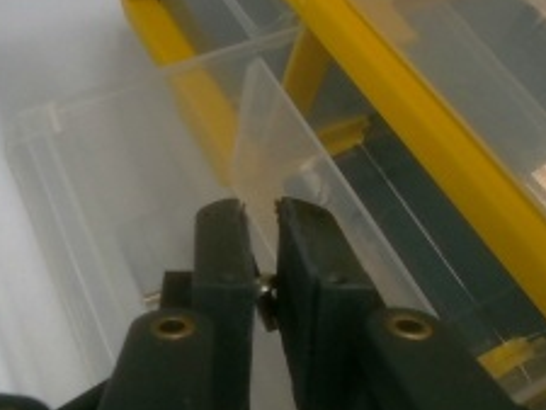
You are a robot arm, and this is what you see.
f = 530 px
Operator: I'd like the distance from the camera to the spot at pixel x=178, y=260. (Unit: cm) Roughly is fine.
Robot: 23 cm.
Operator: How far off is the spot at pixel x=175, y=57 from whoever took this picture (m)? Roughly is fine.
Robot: 0.26 m.
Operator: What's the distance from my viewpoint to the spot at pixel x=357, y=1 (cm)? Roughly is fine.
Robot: 15 cm.
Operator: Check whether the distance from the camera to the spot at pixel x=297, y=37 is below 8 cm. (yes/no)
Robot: No.
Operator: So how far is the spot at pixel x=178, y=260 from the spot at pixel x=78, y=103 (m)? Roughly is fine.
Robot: 0.11 m.
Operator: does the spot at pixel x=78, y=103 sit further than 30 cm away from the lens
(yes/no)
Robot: No.
